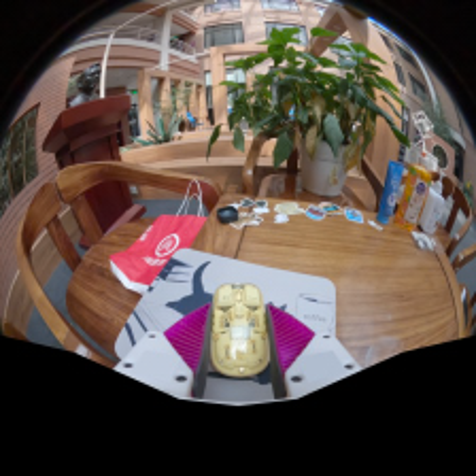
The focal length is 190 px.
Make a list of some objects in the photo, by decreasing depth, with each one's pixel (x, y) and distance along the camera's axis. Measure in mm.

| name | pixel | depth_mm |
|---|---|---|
| red paper bag | [137, 266] | 440 |
| sticker | [287, 207] | 419 |
| sticker | [330, 209] | 411 |
| sticker | [315, 213] | 396 |
| sticker | [353, 215] | 389 |
| black computer mouse | [228, 213] | 370 |

